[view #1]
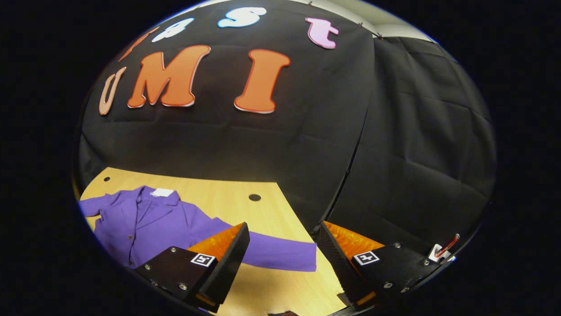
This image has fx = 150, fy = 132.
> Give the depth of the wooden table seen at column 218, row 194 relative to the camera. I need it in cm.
roughly 54.8cm
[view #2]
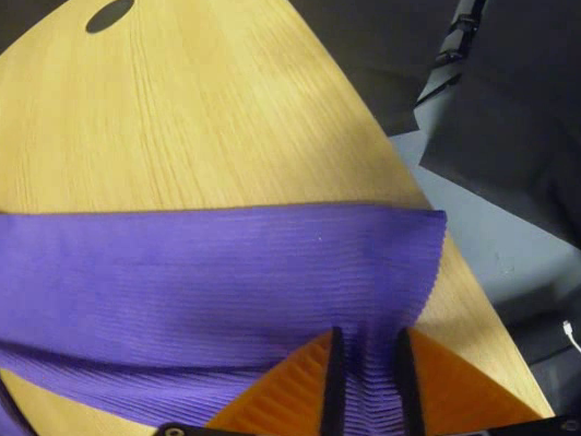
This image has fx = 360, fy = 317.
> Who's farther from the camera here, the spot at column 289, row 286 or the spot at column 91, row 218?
the spot at column 91, row 218
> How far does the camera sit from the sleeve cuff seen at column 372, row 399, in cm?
roughly 12.4cm
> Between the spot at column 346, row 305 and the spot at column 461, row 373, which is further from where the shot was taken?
the spot at column 346, row 305
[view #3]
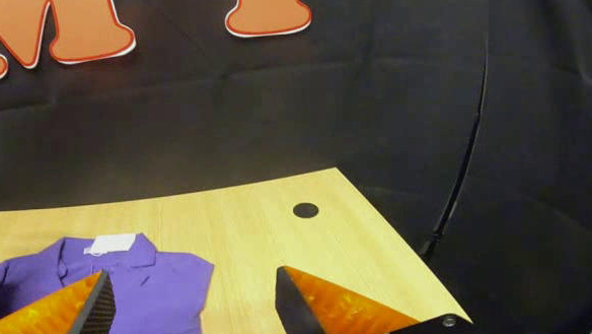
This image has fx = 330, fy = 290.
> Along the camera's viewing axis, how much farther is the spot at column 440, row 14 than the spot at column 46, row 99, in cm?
roughly 18.4cm
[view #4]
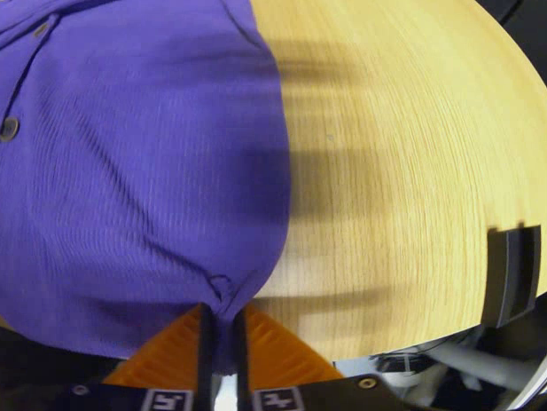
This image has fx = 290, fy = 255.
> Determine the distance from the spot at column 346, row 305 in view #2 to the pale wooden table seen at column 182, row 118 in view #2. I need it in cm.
roughly 14.1cm
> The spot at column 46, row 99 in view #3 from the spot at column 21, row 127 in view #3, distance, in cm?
roughly 9.4cm
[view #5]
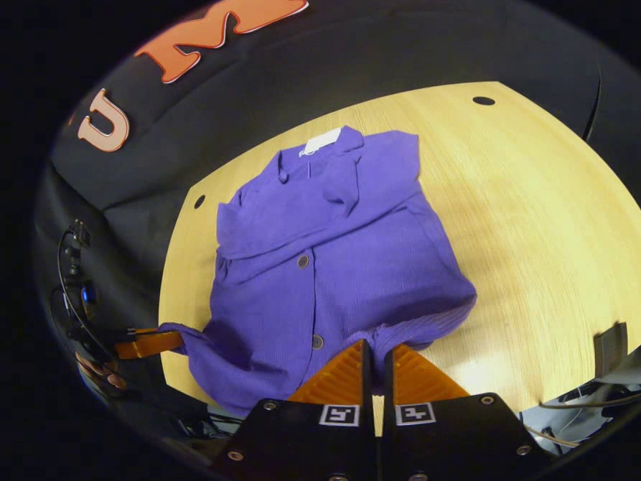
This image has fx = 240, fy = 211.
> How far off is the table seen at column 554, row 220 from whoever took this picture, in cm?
roughly 18.2cm
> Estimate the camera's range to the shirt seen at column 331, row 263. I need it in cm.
roughly 30.0cm
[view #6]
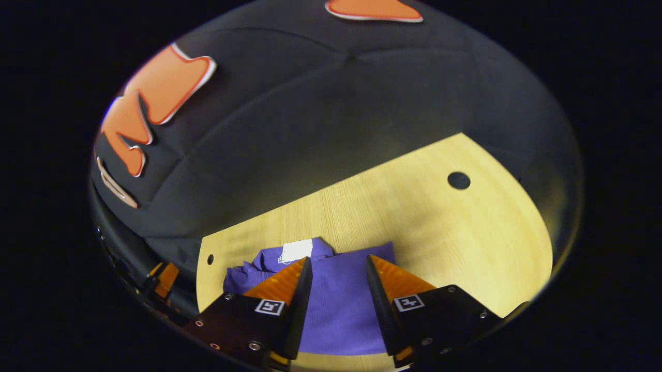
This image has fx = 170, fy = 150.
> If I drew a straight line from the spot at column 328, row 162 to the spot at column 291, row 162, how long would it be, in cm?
roughly 7.9cm
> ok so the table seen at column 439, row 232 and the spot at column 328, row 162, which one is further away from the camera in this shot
the spot at column 328, row 162
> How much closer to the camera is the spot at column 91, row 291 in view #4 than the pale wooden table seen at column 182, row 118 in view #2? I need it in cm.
6.2cm
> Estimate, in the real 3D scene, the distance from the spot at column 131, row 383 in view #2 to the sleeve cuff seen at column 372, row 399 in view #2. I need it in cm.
roughly 11.5cm
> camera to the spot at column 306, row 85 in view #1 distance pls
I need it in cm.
roughly 51.1cm
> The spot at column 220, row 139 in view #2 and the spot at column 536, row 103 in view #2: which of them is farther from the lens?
the spot at column 536, row 103 in view #2
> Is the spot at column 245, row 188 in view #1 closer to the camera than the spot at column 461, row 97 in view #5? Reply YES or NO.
NO
